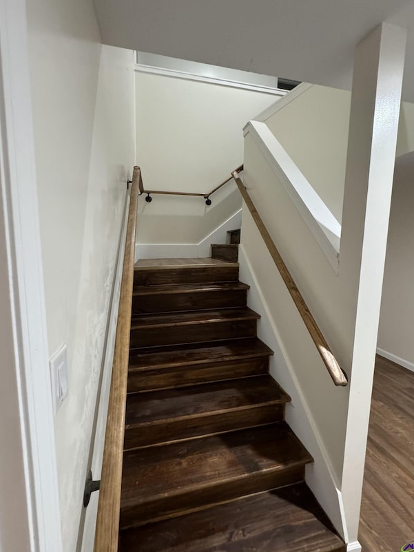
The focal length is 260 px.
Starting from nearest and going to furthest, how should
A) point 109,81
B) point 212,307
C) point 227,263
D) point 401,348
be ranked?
1. point 109,81
2. point 212,307
3. point 227,263
4. point 401,348

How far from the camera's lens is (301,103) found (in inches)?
107

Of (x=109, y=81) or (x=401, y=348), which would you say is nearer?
(x=109, y=81)

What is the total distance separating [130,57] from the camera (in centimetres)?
235

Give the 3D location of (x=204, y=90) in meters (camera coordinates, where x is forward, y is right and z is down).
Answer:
(3.15, -0.03, -2.31)

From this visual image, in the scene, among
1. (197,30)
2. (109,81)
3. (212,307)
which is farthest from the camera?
(212,307)

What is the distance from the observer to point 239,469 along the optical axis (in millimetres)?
1337

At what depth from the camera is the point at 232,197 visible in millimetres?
3456

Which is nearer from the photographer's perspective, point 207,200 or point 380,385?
point 380,385

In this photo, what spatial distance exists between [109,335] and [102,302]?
238mm

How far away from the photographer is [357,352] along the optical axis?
1.17 m

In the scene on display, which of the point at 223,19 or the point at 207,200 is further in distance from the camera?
the point at 207,200

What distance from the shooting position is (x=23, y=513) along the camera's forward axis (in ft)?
1.32

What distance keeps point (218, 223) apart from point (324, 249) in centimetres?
223

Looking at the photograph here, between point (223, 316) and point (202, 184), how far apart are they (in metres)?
2.04

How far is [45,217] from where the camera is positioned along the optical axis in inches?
20.3

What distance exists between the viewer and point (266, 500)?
135 cm

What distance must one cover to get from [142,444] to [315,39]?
7.05 ft

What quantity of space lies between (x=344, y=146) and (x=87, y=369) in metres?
2.90

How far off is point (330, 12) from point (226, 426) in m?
2.03

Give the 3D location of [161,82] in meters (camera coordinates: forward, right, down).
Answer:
(3.00, -0.54, -2.30)

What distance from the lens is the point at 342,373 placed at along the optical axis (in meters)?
1.17

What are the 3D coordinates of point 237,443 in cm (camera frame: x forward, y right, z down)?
(150, 17, 97)
